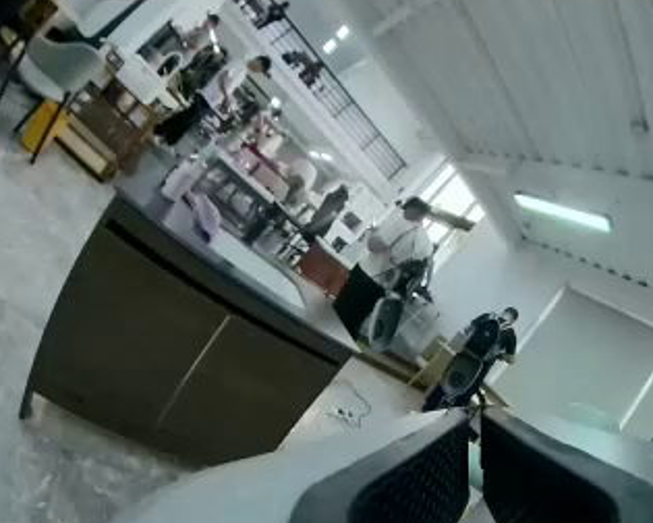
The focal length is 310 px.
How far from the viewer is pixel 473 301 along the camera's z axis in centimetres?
456.7

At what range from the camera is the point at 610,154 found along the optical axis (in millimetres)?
1708

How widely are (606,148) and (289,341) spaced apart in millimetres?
2627

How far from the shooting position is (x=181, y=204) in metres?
1.011

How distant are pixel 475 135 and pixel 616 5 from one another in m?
2.435

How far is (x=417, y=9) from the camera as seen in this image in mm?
2152

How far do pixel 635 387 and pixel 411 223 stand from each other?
10.875 feet

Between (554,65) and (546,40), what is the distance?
20.8 centimetres

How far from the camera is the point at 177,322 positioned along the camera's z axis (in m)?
0.874

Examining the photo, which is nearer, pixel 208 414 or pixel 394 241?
pixel 208 414

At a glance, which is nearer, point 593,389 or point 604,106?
point 604,106

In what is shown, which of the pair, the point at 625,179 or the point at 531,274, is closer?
the point at 625,179

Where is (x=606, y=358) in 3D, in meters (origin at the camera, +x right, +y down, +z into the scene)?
(3.295, 1.300, 2.717)

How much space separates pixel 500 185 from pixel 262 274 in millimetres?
3802

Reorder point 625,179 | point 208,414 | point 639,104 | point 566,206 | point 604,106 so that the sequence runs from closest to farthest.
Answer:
1. point 208,414
2. point 639,104
3. point 604,106
4. point 625,179
5. point 566,206

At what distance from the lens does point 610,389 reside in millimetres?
2516

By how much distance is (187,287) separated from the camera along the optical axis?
0.847m

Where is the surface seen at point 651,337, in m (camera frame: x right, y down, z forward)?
(3.735, 1.019, 2.322)

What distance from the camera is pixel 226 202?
3387 mm

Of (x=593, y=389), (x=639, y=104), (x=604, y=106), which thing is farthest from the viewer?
(x=593, y=389)

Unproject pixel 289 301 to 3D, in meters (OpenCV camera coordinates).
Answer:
(-0.115, 0.122, 1.010)

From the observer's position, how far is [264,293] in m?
0.910

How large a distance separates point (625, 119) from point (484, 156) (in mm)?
2036
